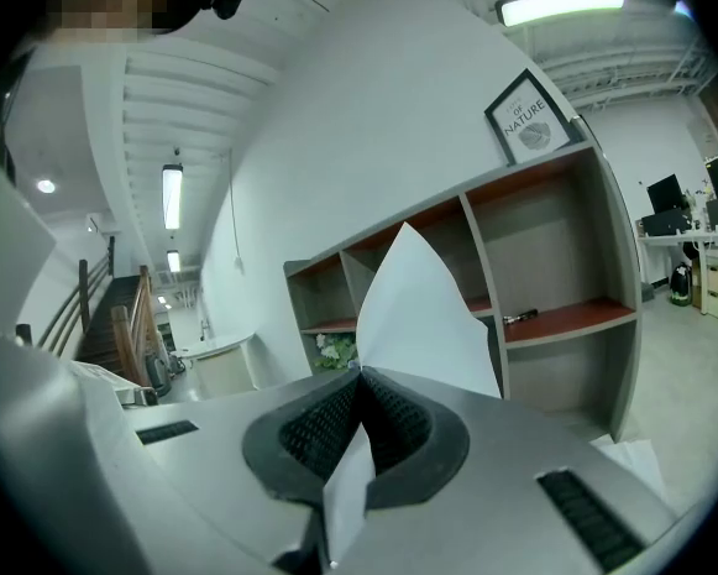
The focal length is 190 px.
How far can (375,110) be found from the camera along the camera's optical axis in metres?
0.463

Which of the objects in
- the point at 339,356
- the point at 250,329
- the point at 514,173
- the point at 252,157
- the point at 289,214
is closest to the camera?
the point at 514,173

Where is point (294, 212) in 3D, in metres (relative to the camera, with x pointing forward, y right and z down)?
(0.802, -0.301, -0.348)

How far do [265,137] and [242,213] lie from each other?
58.5 cm

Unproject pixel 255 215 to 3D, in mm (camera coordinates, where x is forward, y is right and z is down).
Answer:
(1106, -698, -472)

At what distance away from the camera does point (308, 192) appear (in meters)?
0.724

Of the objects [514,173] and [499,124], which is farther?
[499,124]

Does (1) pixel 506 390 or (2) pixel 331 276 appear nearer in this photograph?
(1) pixel 506 390

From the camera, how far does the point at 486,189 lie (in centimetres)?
26.5

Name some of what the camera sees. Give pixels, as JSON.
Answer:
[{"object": "sheet", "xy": [420, 317]}]

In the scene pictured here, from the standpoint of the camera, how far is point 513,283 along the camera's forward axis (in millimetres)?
336

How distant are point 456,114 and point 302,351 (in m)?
1.146

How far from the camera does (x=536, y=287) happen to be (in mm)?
304

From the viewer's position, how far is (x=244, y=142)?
119.2 centimetres

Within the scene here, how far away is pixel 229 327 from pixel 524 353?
2.682m

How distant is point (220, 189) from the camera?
5.593 feet

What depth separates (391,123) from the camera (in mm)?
441

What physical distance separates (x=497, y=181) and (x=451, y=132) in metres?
0.242
